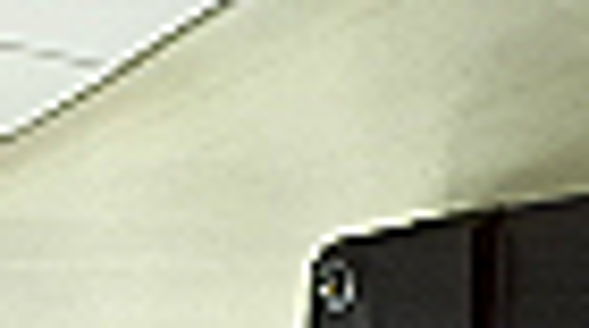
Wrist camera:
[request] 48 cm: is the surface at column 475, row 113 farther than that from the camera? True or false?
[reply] True
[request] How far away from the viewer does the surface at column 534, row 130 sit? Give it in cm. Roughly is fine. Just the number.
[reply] 97
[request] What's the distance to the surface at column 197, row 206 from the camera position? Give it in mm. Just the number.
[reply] 1524
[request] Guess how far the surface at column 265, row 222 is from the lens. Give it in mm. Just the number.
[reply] 1366
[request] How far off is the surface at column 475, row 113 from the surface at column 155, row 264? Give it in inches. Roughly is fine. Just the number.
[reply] 32
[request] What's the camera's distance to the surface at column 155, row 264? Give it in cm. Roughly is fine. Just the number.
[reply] 161
